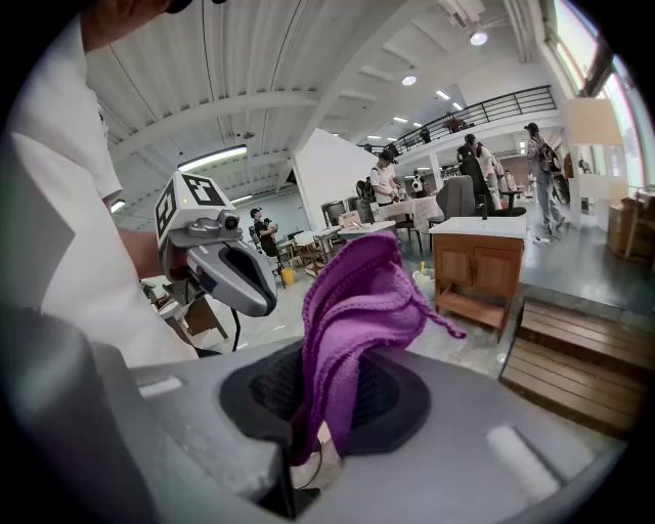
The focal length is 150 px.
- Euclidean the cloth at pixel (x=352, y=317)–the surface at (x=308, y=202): 3.76 m
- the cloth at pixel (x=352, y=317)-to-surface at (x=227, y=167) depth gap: 2.99 m
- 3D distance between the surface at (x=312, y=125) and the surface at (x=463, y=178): 2.56 m
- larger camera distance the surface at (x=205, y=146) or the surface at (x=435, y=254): the surface at (x=205, y=146)
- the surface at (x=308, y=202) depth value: 3.54 m
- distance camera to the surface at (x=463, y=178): 1.09 m
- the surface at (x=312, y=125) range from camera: 2.25 m
